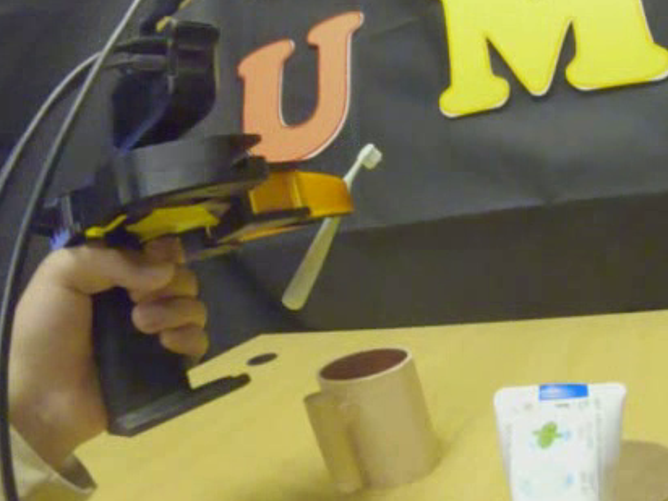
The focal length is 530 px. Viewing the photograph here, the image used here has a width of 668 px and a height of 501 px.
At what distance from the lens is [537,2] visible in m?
0.671

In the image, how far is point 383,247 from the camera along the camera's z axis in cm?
80.6

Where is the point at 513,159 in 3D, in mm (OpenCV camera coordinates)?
(241, -146, 683)

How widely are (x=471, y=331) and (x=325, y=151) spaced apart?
0.443 m

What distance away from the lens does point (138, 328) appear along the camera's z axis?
0.223 meters

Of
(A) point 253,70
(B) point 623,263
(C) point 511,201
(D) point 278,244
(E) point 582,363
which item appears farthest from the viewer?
(A) point 253,70

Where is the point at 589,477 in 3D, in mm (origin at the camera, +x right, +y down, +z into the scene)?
(63, 69, 114)

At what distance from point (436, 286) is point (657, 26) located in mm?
531

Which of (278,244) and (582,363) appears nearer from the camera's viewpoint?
(582,363)

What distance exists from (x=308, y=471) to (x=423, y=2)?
2.663ft

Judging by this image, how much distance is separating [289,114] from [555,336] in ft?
2.239

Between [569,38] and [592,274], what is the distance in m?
0.393

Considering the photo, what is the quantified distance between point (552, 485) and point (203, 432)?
0.496 meters

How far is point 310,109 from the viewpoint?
37.16 inches

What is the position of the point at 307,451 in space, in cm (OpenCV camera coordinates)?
(-3.6, 19.4, 43.3)

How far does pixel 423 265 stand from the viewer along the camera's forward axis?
0.768m

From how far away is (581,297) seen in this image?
2.078 ft

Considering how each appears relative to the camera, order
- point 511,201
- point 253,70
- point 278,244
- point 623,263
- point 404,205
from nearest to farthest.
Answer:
point 623,263 → point 511,201 → point 404,205 → point 278,244 → point 253,70

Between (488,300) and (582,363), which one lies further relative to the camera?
(488,300)

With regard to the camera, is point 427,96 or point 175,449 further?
point 427,96

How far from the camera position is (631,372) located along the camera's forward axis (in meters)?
0.409

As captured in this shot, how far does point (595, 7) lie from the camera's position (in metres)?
0.606

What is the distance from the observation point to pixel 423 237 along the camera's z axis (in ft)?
2.501
